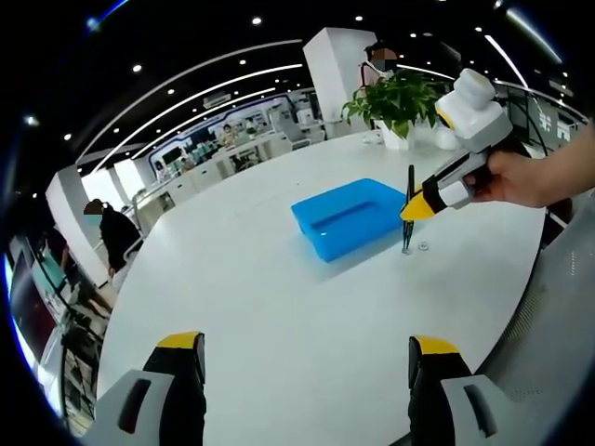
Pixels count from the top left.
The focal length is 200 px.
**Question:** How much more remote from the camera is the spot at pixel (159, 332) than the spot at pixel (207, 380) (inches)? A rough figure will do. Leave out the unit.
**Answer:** 3

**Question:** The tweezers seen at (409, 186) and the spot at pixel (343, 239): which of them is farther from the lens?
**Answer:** spot at pixel (343, 239)

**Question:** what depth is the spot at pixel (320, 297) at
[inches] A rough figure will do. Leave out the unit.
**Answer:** 10

